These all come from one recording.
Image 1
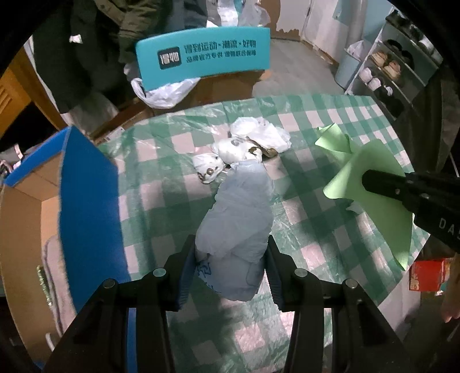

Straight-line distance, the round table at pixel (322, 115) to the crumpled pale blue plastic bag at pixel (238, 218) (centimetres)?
The direct distance between the round table at pixel (322, 115) and the crumpled pale blue plastic bag at pixel (238, 218) works out to 30.0 centimetres.

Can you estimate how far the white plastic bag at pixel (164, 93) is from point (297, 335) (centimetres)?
Point (297, 335) and the white plastic bag at pixel (164, 93) sit about 45.9 centimetres from each other.

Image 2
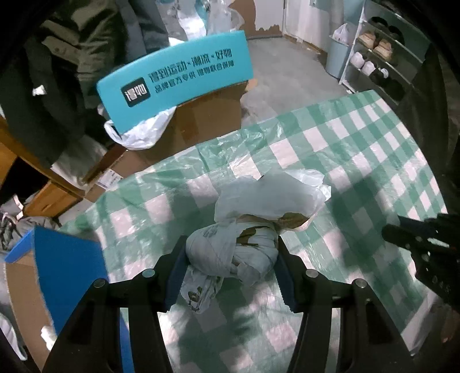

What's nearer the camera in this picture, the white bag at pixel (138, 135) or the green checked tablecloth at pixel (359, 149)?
Comparing the white bag at pixel (138, 135) and the green checked tablecloth at pixel (359, 149), the smaller distance from the camera belongs to the green checked tablecloth.

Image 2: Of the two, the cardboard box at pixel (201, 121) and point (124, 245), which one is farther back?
Between the cardboard box at pixel (201, 121) and point (124, 245), the object deeper in the scene is the cardboard box at pixel (201, 121).

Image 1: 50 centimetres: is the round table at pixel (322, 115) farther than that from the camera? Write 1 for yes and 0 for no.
0

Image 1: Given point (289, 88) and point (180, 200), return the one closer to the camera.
Of point (289, 88) and point (180, 200), the shallower in depth is point (180, 200).

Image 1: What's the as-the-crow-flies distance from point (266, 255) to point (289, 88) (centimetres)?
The distance of point (266, 255) from point (289, 88) is about 102.9 centimetres.

